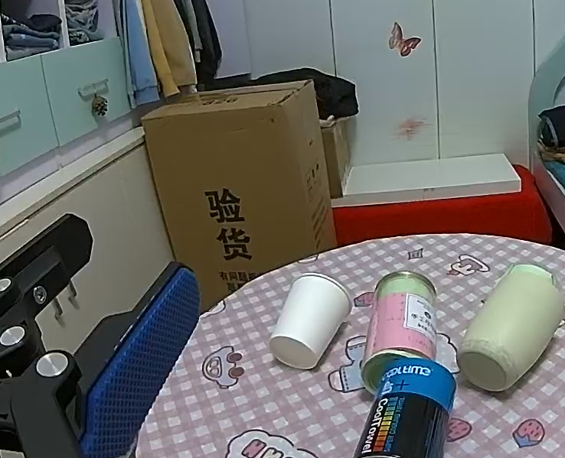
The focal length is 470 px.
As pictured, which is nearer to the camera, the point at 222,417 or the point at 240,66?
the point at 222,417

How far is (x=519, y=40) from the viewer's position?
5.062ft

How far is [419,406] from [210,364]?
0.265 m

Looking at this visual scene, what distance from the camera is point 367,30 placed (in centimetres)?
167.9

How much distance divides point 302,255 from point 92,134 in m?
0.688

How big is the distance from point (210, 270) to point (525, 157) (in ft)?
4.328

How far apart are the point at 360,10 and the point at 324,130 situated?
0.520 meters

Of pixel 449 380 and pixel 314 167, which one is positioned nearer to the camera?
pixel 449 380

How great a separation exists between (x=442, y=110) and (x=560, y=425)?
1609 millimetres

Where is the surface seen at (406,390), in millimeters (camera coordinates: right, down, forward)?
(91, 131, 352)

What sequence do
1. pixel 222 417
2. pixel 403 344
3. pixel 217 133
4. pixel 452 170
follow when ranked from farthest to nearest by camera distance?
pixel 452 170 > pixel 217 133 > pixel 222 417 > pixel 403 344

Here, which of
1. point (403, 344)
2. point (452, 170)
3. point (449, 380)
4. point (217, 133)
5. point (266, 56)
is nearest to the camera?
point (449, 380)

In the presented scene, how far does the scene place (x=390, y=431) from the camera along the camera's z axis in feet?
1.045

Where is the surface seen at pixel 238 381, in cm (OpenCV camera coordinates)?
(-5.2, 16.4, 49.3)

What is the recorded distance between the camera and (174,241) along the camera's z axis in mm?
1445

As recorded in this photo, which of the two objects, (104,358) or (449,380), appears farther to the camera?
(449,380)

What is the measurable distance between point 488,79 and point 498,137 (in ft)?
0.803

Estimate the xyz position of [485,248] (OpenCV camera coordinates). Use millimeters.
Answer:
(281, 35, 621)

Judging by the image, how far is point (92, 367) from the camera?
0.084m

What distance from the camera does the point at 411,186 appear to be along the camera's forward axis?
1633mm

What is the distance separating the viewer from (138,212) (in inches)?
51.45

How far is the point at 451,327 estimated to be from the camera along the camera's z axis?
500 mm

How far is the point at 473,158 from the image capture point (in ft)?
5.802
